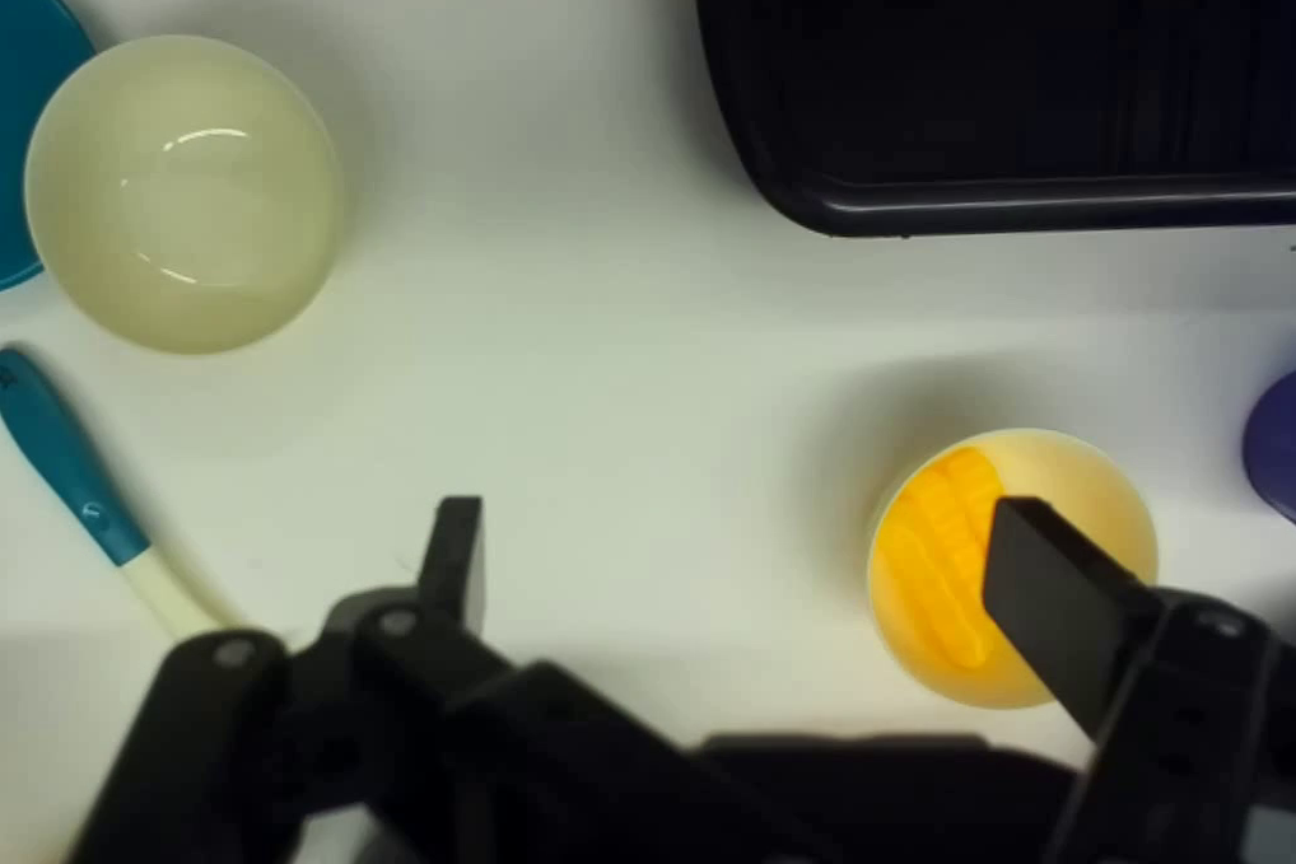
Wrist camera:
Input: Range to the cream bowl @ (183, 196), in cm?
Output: Around 27 centimeters
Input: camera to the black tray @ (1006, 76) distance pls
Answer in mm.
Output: Around 275 millimeters
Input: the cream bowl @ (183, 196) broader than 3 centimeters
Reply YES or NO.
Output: YES
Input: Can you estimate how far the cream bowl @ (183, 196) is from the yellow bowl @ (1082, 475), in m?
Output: Around 0.27 meters
